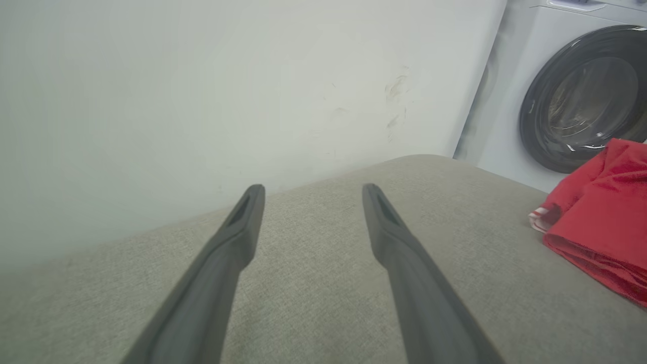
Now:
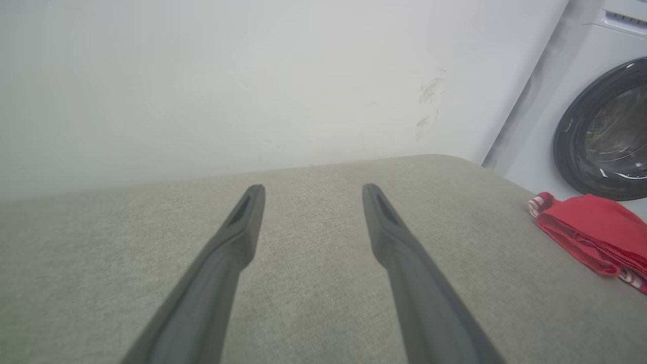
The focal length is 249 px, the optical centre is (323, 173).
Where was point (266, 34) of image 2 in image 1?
[203, 46]
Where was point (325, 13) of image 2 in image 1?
[270, 16]
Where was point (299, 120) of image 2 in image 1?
[260, 140]
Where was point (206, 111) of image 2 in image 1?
[142, 147]
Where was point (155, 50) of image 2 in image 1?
[59, 81]
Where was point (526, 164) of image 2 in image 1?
[496, 150]
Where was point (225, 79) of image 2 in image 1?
[159, 105]
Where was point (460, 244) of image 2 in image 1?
[474, 268]
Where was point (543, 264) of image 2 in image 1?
[565, 270]
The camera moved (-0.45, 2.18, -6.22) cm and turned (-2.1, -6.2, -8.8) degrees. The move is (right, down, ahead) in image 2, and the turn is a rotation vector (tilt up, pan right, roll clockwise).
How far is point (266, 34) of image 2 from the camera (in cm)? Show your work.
Match in image 1: (203, 46)
Lens distortion: small
Without the rotation = (203, 46) rotated by (2.1, 6.2, 8.8) degrees = (253, 25)
Disparity in x = 253 - 266 = -13 px
Pixels from centre = 253 - 323 = -70 px
Depth = (focal length * move right - pixels from centre * move ahead) / disparity = (249 * (-0.45) - (-70) * (-6.22)) / (-13) = (-112.05 - 435.4) / (-13) = -547.45 / (-13) = 42.1 cm
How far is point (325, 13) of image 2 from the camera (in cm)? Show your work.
Match in image 1: (270, 16)
Lens distortion: small
Without the rotation = (270, 16) rotated by (2.1, 6.2, 8.8) degrees = (322, 1)
Disparity in y = 1 - 13 = -12 px
Pixels from centre = 1 - 173 = -172 px
Depth = (focal length * move down - pixels from centre * move ahead) / disparity = (249 * 2.18 - (-172) * (-6.22)) / (-12) = (542.82 - 1069.84) / (-12) = -527.02 / (-12) = 43.9 cm
